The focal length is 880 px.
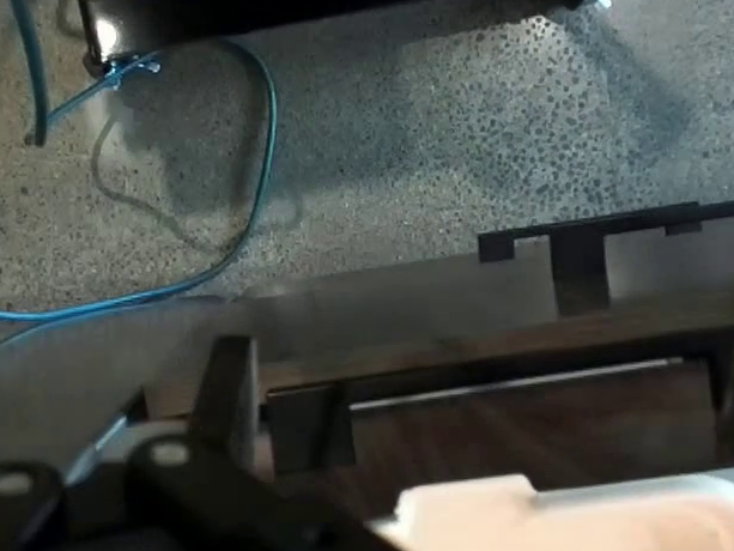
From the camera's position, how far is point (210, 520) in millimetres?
98

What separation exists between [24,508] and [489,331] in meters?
0.34

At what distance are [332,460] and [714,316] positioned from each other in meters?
0.18

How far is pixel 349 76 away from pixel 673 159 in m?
0.40

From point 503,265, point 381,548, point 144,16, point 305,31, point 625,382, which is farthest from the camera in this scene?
point 305,31

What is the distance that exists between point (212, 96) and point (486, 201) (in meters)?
0.35

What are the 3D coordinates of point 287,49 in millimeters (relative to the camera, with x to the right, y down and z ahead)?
(-95, -268, 1042)

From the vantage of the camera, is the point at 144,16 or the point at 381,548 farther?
the point at 144,16

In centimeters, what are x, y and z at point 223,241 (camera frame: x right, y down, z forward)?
(-17.6, -4.1, 106.5)

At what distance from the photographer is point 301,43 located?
104.2 cm

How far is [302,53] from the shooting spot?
3.423 ft

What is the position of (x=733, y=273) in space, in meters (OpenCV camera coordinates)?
(0.218, -0.001, 0.537)

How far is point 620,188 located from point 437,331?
0.70 meters

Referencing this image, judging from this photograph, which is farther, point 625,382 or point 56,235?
point 56,235

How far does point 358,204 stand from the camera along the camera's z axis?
1.07 meters

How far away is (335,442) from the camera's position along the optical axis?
0.36m

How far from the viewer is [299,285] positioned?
1053 mm

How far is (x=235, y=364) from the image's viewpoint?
0.475 ft

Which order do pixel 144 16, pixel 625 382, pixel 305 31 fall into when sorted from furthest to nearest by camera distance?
1. pixel 305 31
2. pixel 144 16
3. pixel 625 382

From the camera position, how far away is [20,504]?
10.2 cm

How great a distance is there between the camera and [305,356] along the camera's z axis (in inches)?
16.56

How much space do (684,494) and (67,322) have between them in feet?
2.67

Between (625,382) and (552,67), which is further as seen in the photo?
(552,67)
